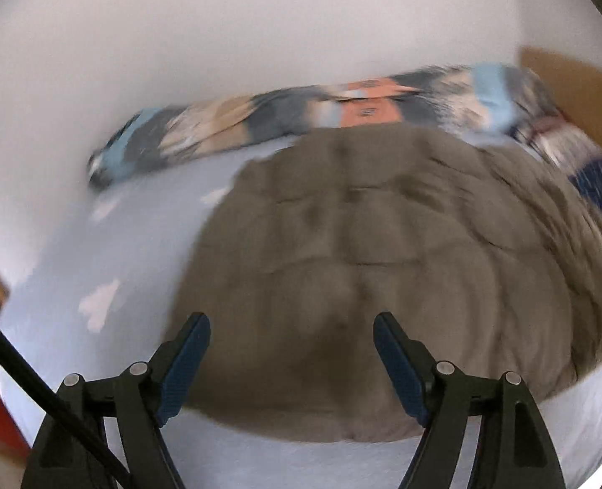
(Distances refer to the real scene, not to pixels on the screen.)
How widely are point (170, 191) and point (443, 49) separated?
1274mm

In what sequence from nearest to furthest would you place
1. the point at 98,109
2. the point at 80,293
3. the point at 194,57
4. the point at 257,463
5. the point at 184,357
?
the point at 184,357, the point at 257,463, the point at 80,293, the point at 98,109, the point at 194,57

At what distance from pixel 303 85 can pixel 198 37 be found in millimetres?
557

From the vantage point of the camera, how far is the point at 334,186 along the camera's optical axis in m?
0.241

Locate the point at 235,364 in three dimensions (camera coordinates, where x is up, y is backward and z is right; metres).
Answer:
(-0.075, -0.146, -0.040)

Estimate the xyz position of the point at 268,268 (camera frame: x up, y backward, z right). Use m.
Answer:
(-0.018, -0.190, -0.024)

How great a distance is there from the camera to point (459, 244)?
0.159m

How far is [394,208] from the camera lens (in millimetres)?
196

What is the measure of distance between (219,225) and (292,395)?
0.557 feet

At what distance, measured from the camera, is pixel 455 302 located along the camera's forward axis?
13.5cm

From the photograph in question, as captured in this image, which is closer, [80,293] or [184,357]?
[184,357]

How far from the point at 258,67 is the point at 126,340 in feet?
3.777

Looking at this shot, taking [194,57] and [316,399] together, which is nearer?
[316,399]

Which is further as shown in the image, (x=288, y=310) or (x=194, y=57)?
(x=194, y=57)

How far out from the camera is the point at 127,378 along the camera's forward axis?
0.194ft

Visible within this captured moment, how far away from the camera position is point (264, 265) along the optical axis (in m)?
0.193

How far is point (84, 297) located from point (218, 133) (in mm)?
566

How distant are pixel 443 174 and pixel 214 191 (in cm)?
45.1

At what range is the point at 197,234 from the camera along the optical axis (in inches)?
16.11

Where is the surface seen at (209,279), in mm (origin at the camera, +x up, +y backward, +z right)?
(-28, -196, -73)

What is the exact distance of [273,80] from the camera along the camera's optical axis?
0.990 meters

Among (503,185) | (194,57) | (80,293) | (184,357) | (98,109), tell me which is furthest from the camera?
(194,57)

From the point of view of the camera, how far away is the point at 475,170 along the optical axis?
0.713 ft
